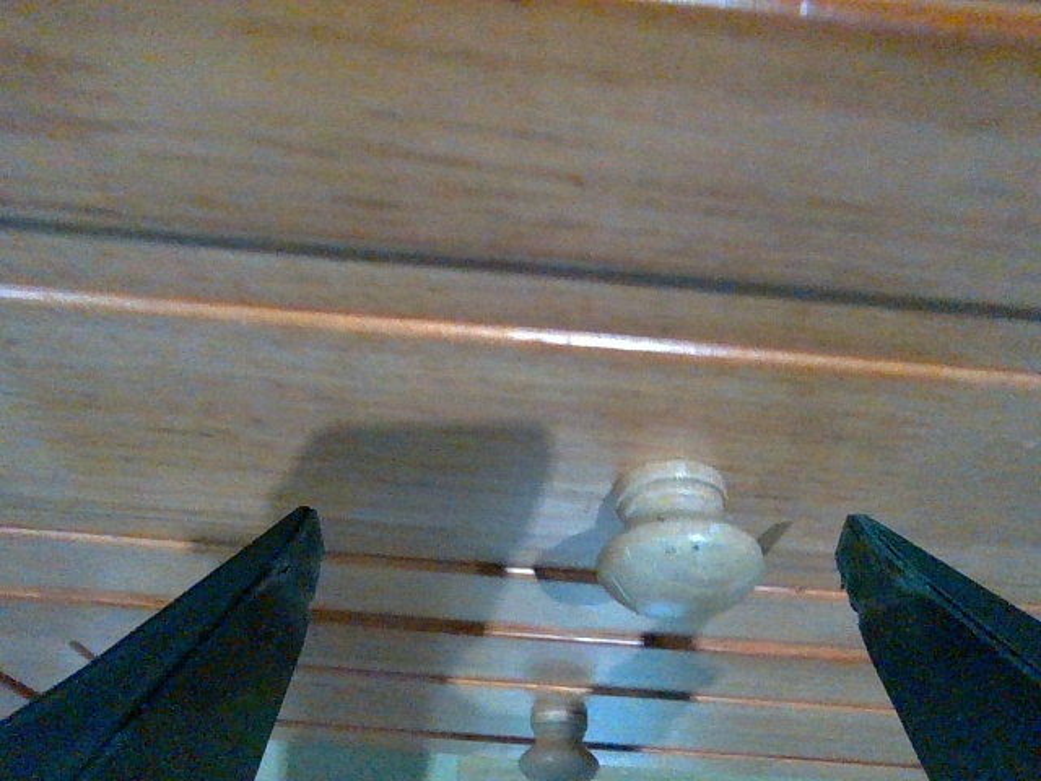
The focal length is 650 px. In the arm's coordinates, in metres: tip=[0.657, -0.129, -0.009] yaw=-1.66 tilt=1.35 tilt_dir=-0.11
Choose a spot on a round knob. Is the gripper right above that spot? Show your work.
Round knob: at (679, 544)
Going straight down, the gripper lands at: (576, 536)
Gap right in the image: about 0.012 m
Gap up in the image: about -0.008 m
Image right, in the arm's axes = (cos(yaw), sin(yaw)) = (cos(-1.66), sin(-1.66)) = (-0.089, -0.996)
Image up, in the arm's axes = (-sin(yaw), cos(yaw)) = (0.996, -0.089)
Move = gap right * image right + gap up * image up = 0.012 * (-0.089, -0.996) + (-0.008) * (0.996, -0.089) = (-0.009, -0.011) m
Goal = tip + move = (0.657, -0.129) + (-0.009, -0.011) = (0.648, -0.140) m
Length of the move = sqrt((-0.009)^2 + (-0.011)^2) = 0.014 m
Lined up (within 0.02 m)? 0.014 < 0.02, so yes
